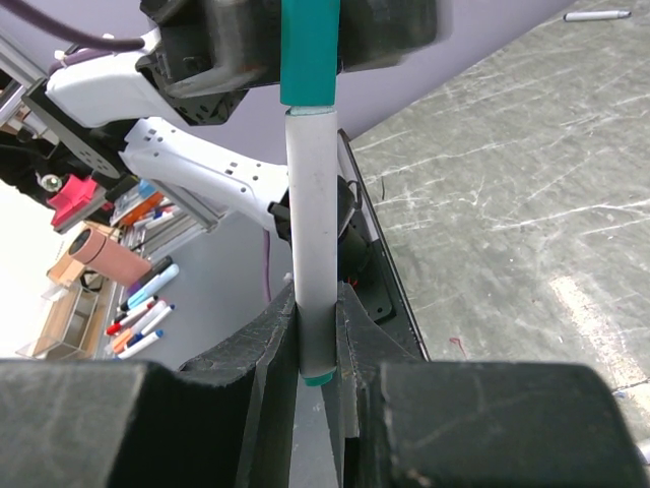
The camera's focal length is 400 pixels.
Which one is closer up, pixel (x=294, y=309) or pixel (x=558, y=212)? Pixel (x=294, y=309) is the nearer one.
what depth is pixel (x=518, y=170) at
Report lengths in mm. Its depth is about 473 millimetres.
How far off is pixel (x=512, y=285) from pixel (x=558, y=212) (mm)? That's roughly 95 millimetres.
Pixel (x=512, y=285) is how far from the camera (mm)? 398 millimetres or so.
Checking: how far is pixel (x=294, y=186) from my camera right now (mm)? The depth is 101 millimetres.
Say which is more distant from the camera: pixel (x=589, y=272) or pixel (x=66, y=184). It would be pixel (x=66, y=184).
